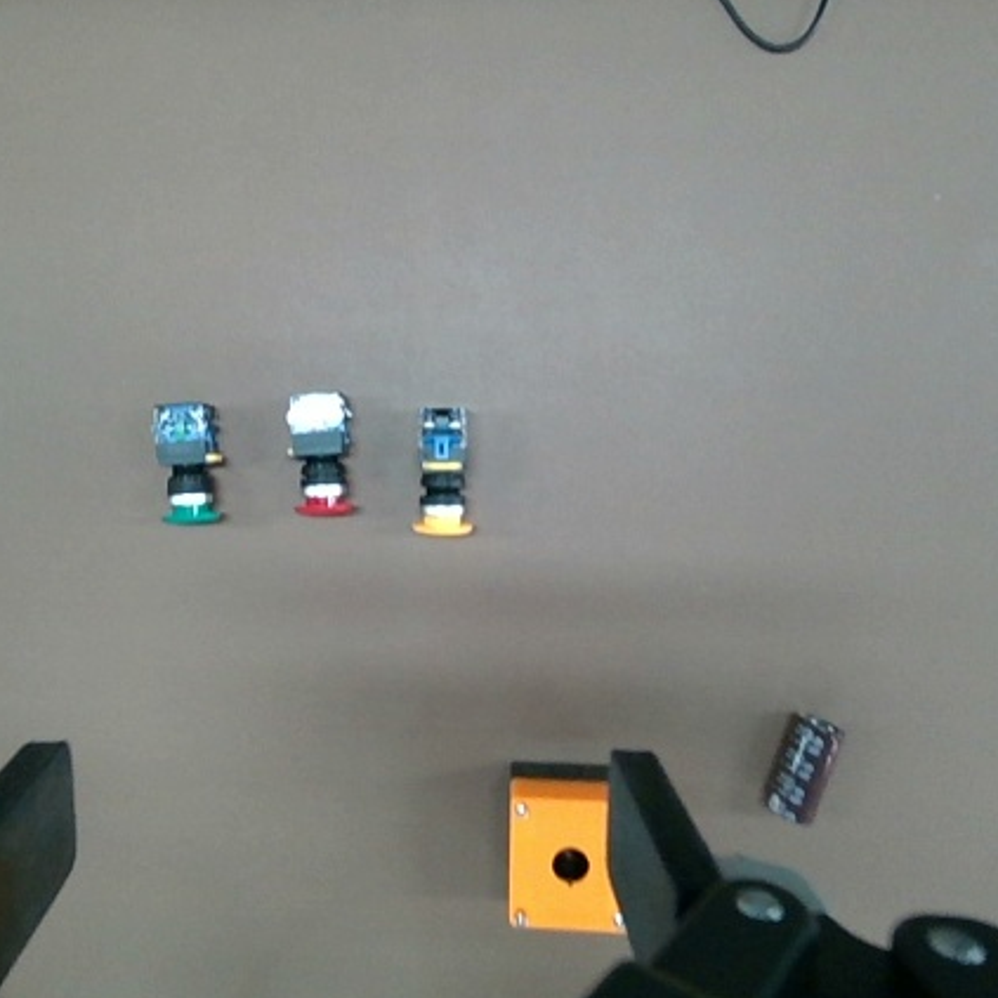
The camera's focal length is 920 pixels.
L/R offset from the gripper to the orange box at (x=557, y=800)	10.2 cm to the right
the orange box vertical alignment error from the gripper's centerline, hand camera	19.7 cm down
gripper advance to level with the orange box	35.4 cm
